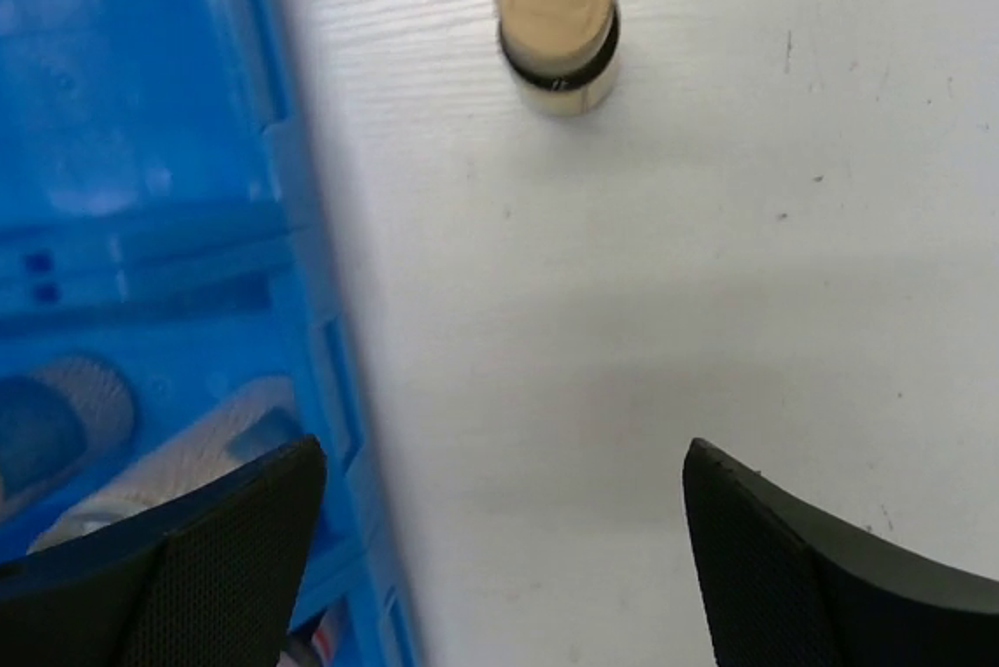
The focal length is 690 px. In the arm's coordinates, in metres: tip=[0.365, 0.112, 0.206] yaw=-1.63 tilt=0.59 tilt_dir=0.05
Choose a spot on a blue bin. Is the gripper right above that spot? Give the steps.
Blue bin: pixel (151, 240)
Spot straight below the gripper: (549, 289)
Gap right in the picture: about -0.132 m
Gap up in the picture: about 0.034 m
Picture right, in the arm's axes = (cos(yaw), sin(yaw)) = (cos(-1.63), sin(-1.63)) = (-0.059, -0.998)
Picture up, in the arm's axes = (-sin(yaw), cos(yaw)) = (0.998, -0.059)
Move = gap right * picture right + gap up * picture up = -0.132 * (-0.059, -0.998) + 0.034 * (0.998, -0.059) = (0.042, 0.130) m
New position = tip + move = (0.365, 0.112) + (0.042, 0.130) = (0.407, 0.242) m
Length of the move = sqrt(0.042^2 + 0.130^2) = 0.137 m
Lined up (within 0.02 m)? 0.137 >= 0.02, so no
